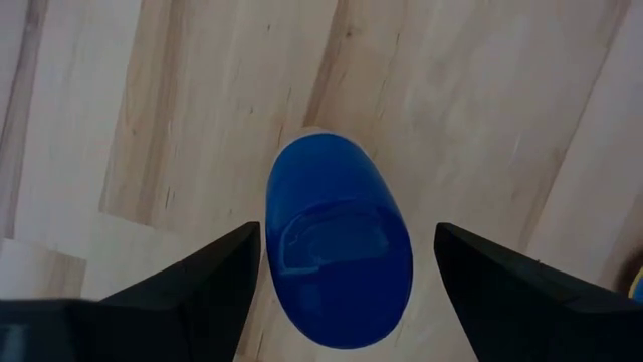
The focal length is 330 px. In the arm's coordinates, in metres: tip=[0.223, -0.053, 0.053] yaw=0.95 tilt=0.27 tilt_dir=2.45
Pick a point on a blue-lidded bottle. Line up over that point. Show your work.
Blue-lidded bottle: at (336, 246)
Where the gripper would land: (353, 241)
Offset right in the picture: about -0.008 m
Offset up in the picture: about 0.006 m
Picture right, in the arm's axes = (cos(yaw), sin(yaw)) = (cos(0.95), sin(0.95)) = (0.582, 0.813)
Picture up, in the arm's axes = (-sin(yaw), cos(yaw)) = (-0.813, 0.582)
Move = offset right * picture right + offset up * picture up = -0.008 * (0.582, 0.813) + 0.006 * (-0.813, 0.582) = (-0.010, -0.003) m
Target = tip + move = (0.223, -0.053) + (-0.010, -0.003) = (0.213, -0.056) m
Length of the move = sqrt((-0.010)^2 + (-0.003)^2) = 0.010 m
Lined up already (within 0.02 m)? 0.010 < 0.02, so yes
